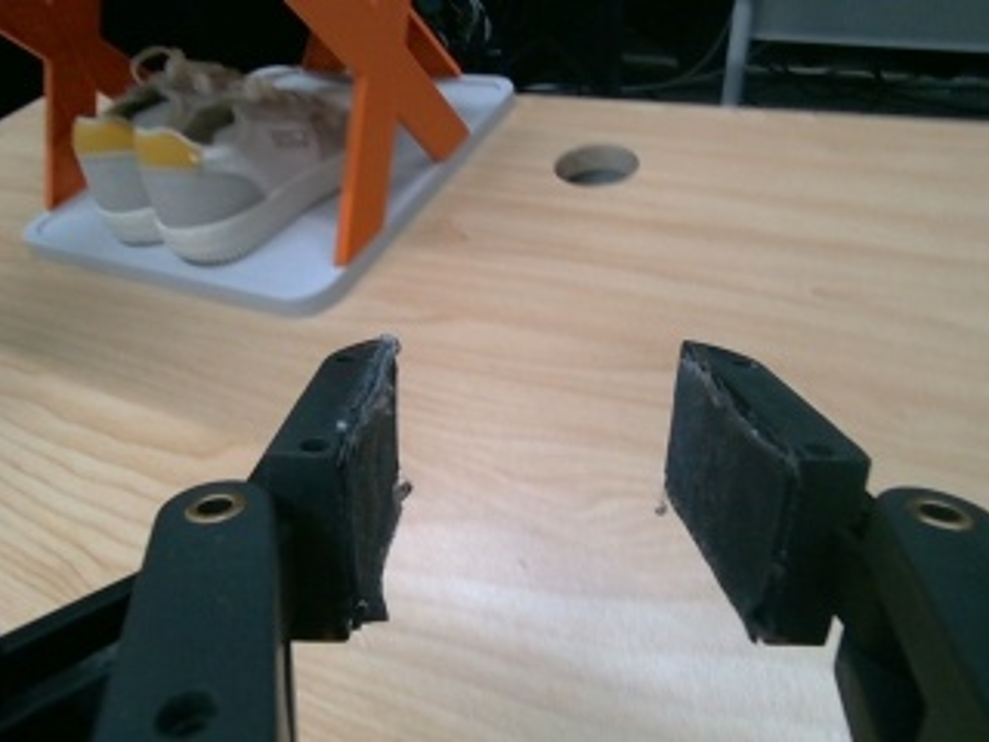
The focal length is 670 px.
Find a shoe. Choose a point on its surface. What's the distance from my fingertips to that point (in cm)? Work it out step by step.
Where the fingertips would meet: pixel (534, 409), depth ≈ 11.2 cm
Shoe: pixel (239, 168), depth ≈ 33.9 cm
Ahead = object depth - fingertip depth = 33.9 - 11.2 = 22.7 cm
Right of the fingertips ≈ -13.1 cm
Down from the fingertips ≈ -10.9 cm
Total distance = √(ahead² + right² + down²) = √(22.7² + (-13.1)² + (-10.9)²) = 28.4 cm
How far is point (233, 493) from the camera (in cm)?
7.3
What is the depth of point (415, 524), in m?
0.241
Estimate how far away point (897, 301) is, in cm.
28.6
